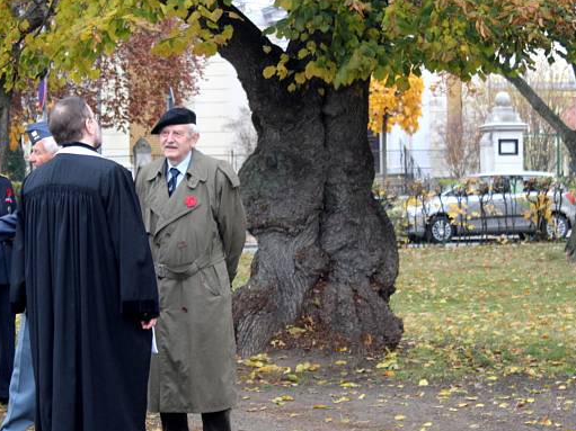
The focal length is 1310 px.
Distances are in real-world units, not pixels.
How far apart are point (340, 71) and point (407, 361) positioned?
2775mm

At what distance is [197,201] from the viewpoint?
696 centimetres

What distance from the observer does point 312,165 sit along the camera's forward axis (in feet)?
37.6

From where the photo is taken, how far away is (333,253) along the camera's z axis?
37.7 ft

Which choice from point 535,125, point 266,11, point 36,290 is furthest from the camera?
point 535,125

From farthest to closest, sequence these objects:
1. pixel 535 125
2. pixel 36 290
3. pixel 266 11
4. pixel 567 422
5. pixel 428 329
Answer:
1. pixel 535 125
2. pixel 266 11
3. pixel 428 329
4. pixel 567 422
5. pixel 36 290

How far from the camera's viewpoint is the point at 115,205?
606cm

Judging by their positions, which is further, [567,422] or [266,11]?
[266,11]

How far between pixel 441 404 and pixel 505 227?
67.1 ft

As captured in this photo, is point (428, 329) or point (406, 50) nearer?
point (406, 50)

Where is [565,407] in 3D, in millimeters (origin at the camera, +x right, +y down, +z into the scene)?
(2015, 1401, 9558)

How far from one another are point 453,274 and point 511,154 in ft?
53.2

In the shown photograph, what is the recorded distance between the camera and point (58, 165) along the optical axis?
6.11 m

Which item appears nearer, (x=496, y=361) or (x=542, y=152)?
(x=496, y=361)

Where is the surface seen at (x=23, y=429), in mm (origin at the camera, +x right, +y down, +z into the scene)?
(-1585, 1282, 7800)

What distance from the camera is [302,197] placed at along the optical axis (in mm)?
11447

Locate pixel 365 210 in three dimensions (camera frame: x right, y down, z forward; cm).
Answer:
(69, -4, 1161)

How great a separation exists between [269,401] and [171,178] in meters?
3.23

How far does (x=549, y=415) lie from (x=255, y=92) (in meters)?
3.90

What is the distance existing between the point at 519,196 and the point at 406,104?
8753mm

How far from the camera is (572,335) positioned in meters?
13.6

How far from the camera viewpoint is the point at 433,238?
30.2m

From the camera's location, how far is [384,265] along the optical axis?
11.6m
